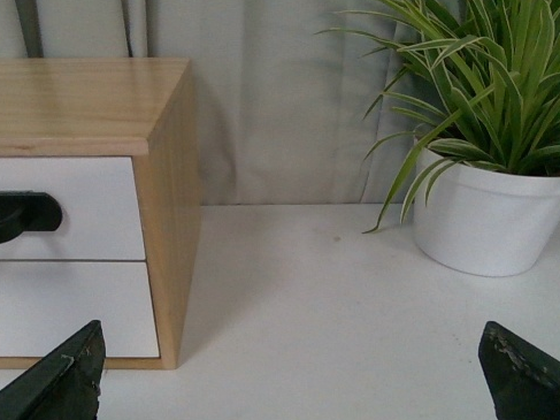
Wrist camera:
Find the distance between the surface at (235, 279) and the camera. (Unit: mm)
505 mm
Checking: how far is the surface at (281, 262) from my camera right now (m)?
0.536 m
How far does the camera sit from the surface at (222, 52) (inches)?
21.0 in
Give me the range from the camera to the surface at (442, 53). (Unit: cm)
40.7 cm
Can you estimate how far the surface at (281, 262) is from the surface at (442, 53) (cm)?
27.1 cm
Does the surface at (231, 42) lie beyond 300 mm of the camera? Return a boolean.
true
